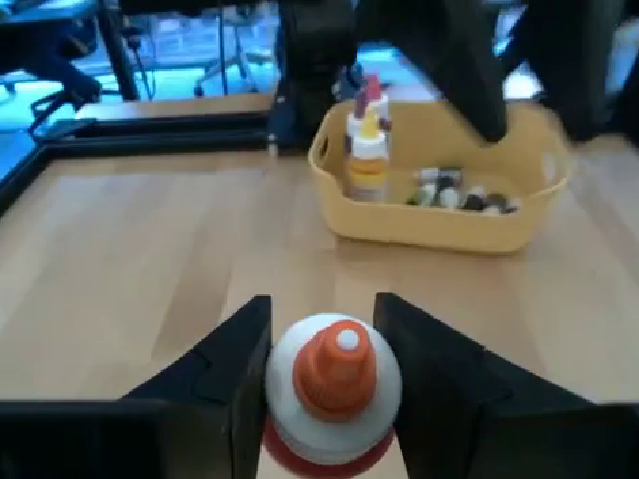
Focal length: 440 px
Quick one: depth of pixel (144, 135)? (in mm) around 590 mm
Quick one: depth of pixel (406, 45)? (in mm) around 193 mm
Quick one: depth of pixel (556, 67)? (in mm) around 192 mm
